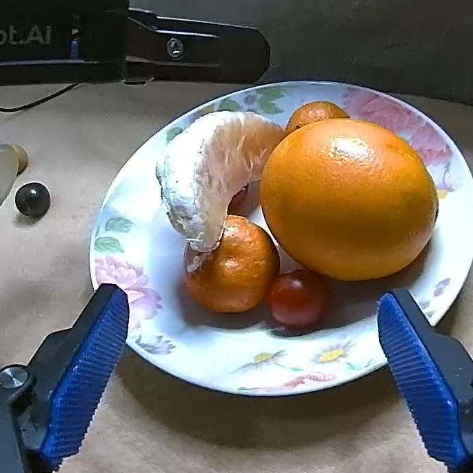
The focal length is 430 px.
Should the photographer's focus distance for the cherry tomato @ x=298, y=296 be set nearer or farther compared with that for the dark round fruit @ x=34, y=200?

nearer

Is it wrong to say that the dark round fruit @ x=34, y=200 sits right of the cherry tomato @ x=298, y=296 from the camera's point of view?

yes

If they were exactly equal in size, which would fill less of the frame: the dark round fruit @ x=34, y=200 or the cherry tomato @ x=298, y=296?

the dark round fruit

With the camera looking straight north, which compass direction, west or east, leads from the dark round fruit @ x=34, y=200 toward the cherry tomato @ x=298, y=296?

east

